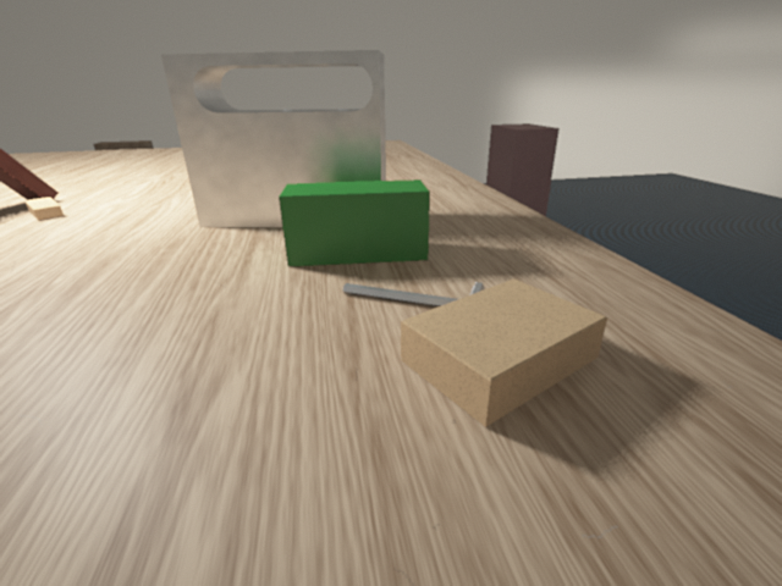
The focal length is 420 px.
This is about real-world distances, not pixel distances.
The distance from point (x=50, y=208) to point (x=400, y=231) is 15 in.
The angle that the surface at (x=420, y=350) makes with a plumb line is 0°.
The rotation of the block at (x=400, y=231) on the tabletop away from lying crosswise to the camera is 5°.
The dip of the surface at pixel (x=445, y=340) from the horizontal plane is 1°.
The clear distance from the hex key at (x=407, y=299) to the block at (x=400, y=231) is 2 in.
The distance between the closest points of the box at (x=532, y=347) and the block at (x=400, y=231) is 4 in.
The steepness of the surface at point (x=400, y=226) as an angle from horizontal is 90°.
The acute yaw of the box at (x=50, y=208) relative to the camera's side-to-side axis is 44°.
